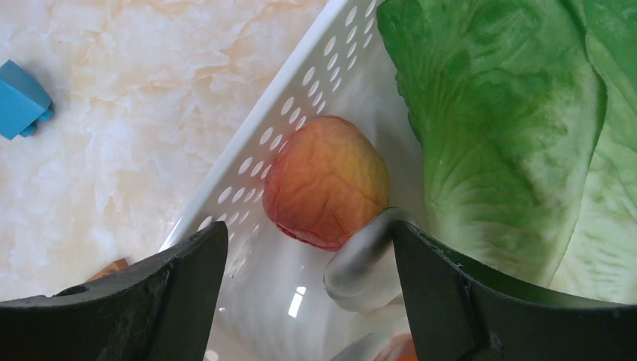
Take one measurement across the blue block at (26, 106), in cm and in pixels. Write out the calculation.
Real size ≈ 4.1 cm
Endpoints: (26, 72), (26, 136)
Size in pixels = 136 - 72 = 64 px
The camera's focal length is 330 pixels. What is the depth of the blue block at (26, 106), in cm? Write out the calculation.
Depth = focal length · real size / size in pixels = 330 · 4.1 / 64 = 21.1 cm
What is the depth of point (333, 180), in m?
0.142
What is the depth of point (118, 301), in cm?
6.6
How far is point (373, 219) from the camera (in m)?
0.146
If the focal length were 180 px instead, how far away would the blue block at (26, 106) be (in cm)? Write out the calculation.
Depth = focal length · real size / size in pixels = 180 · 4.1 / 64 = 11.5 cm
